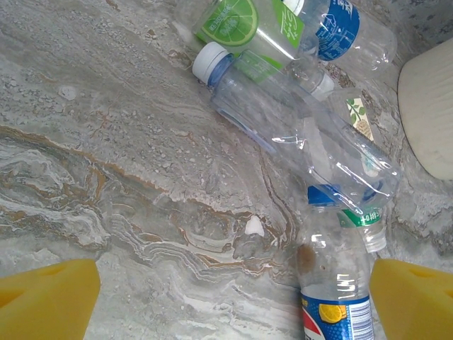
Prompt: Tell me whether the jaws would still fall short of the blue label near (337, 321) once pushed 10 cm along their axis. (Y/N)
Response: N

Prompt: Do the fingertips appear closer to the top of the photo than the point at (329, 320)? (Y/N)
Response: Y.

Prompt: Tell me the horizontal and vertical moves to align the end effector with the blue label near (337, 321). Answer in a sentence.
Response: Move 8.3 cm to the right and 12.9 cm down to align with the blue label near (337, 321).

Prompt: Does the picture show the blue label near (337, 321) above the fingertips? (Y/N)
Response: N.

